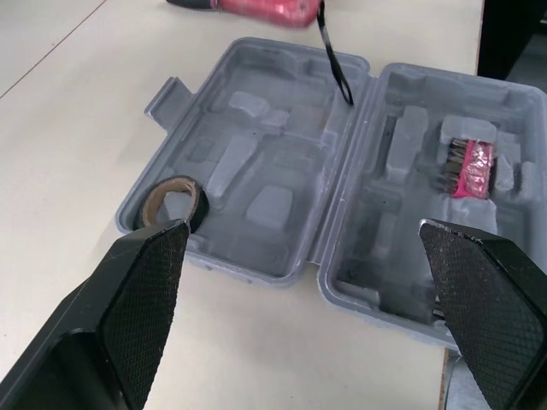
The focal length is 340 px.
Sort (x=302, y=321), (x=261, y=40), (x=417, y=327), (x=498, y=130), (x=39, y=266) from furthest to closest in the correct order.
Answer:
1. (x=261, y=40)
2. (x=498, y=130)
3. (x=39, y=266)
4. (x=302, y=321)
5. (x=417, y=327)

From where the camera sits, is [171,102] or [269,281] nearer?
[269,281]

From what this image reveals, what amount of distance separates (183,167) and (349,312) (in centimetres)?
14.6

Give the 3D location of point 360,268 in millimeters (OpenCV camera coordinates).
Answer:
(50, 37, 194)

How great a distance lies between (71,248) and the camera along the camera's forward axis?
215 mm

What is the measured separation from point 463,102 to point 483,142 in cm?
4.8

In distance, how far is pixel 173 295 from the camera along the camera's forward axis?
87 mm

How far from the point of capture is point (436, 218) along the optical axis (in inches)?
8.18

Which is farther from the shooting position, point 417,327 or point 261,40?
point 261,40

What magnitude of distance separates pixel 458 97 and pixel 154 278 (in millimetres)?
264

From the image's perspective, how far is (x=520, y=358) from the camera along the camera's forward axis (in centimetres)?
6.1

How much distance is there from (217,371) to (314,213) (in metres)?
0.10

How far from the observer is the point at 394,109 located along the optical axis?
25.0 cm

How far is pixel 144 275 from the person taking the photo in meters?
0.07

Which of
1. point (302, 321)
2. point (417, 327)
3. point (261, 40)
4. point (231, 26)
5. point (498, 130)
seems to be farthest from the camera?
point (231, 26)

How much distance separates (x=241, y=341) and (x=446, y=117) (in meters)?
0.20

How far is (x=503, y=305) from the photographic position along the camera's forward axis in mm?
65

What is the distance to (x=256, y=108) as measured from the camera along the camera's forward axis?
253mm

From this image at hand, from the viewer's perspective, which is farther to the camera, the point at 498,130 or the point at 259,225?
the point at 498,130

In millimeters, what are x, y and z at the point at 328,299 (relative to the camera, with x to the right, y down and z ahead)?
(28, 48, 171)

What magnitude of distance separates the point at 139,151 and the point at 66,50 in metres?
0.17

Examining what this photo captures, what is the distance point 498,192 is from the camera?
208mm

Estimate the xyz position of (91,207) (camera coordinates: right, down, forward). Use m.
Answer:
(-0.127, 0.002, 0.230)
